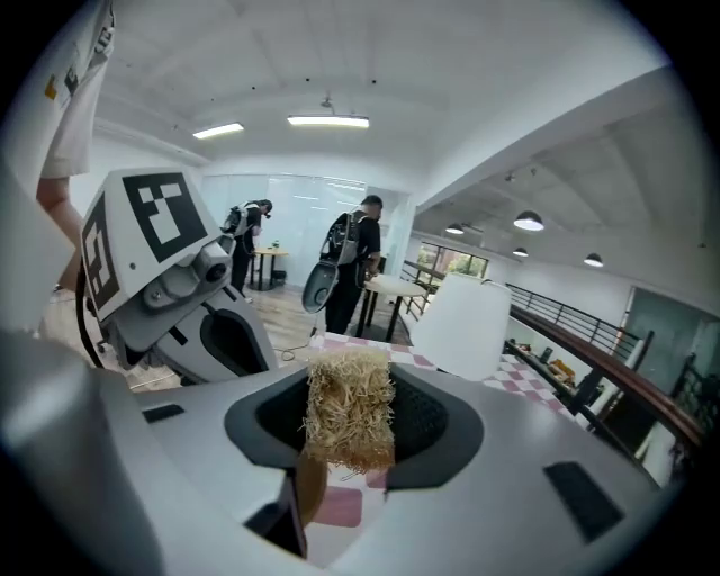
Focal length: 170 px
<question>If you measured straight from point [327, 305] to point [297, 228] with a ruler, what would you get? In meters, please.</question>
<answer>Close to 2.437 meters.</answer>
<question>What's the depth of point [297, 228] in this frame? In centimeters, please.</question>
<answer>I'd say 339.7 centimeters.</answer>
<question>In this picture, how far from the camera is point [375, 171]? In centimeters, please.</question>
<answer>It's about 299.0 centimeters away.</answer>
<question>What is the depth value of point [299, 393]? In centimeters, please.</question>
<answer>It's 6.8 centimeters away.</answer>
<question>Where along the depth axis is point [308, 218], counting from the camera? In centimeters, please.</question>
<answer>334.8 centimeters from the camera.</answer>
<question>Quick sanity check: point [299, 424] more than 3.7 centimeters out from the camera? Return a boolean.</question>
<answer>True</answer>
